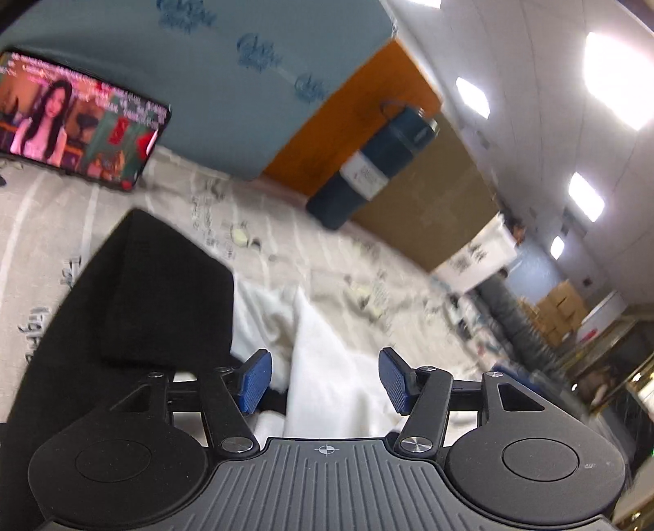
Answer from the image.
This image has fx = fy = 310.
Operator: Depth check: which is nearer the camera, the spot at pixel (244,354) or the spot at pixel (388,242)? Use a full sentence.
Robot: The nearer to the camera, of the spot at pixel (244,354) and the spot at pixel (388,242), is the spot at pixel (244,354).
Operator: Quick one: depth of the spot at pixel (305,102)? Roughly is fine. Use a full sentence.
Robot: Relative to the camera, the spot at pixel (305,102) sits at a depth of 30 cm.
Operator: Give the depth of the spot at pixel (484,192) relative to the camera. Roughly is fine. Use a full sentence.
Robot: The distance from the camera to the spot at pixel (484,192) is 64 cm.
